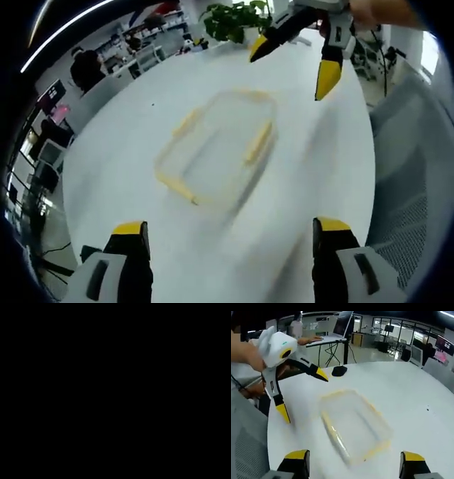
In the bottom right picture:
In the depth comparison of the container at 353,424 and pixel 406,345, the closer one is the container at 353,424.
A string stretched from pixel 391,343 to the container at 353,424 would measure 5.05 metres.
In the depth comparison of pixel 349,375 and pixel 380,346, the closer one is pixel 349,375.
